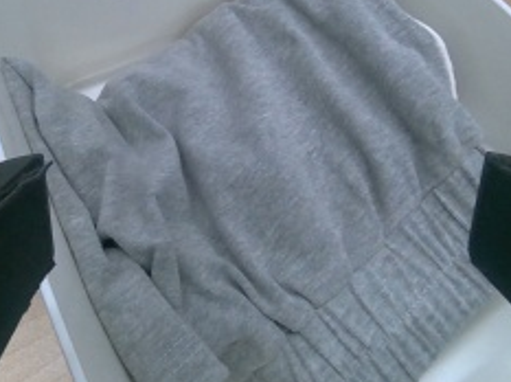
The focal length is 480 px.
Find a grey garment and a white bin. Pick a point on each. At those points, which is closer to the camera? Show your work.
Grey garment: pixel (264, 172), depth ≈ 20.2 cm
White bin: pixel (42, 12), depth ≈ 23.1 cm
Depths: 20.2 < 23.1
Closer: grey garment
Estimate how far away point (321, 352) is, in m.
0.169
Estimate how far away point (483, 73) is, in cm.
21.2
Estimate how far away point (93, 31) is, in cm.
25.7
